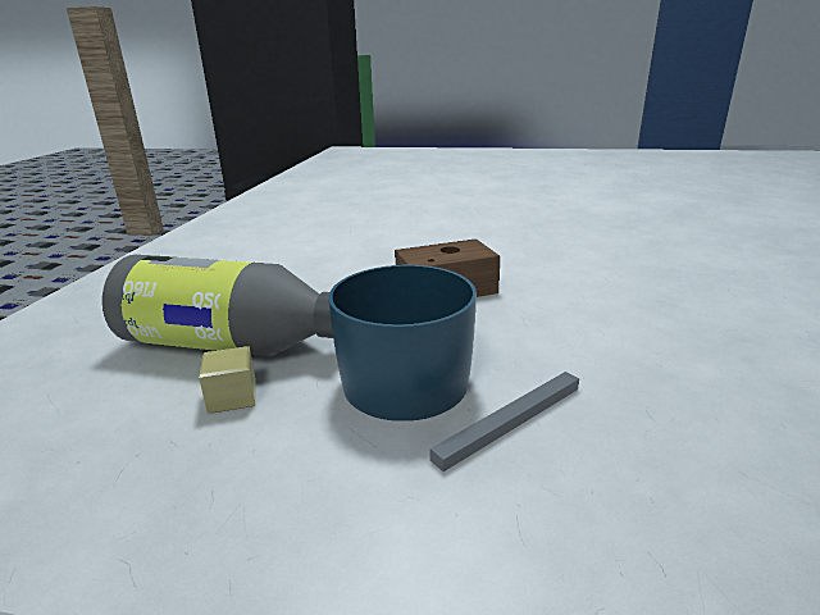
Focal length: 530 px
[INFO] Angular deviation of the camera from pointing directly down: 64 degrees
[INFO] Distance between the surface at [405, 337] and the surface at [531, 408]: 8.2cm
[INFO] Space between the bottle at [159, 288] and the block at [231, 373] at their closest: 0.9cm
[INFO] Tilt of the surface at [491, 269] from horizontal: 90 degrees
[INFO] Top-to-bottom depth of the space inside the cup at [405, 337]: 5.8cm
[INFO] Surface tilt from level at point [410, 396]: 85 degrees
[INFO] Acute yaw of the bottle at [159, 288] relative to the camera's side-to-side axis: 13 degrees
